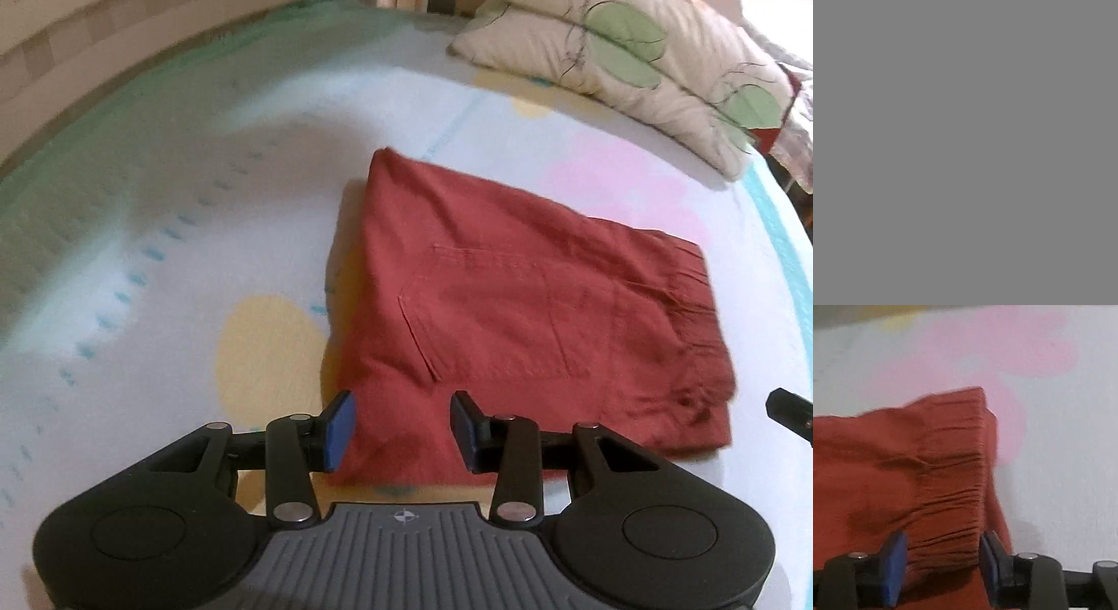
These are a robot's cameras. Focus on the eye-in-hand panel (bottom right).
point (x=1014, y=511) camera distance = 242 millimetres
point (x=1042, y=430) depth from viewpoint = 290 millimetres
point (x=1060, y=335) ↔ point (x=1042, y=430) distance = 165 millimetres
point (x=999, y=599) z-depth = 95 millimetres
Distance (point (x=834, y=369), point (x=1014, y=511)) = 330 millimetres
